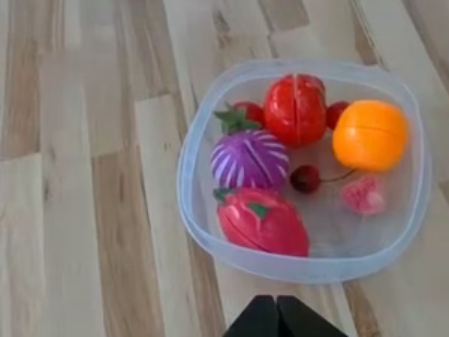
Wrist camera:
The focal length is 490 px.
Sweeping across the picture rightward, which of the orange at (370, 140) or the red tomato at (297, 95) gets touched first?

the red tomato

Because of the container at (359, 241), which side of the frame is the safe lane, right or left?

left

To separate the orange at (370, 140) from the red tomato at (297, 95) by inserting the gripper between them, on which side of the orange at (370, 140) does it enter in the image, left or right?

left

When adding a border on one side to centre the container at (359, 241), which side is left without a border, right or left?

left

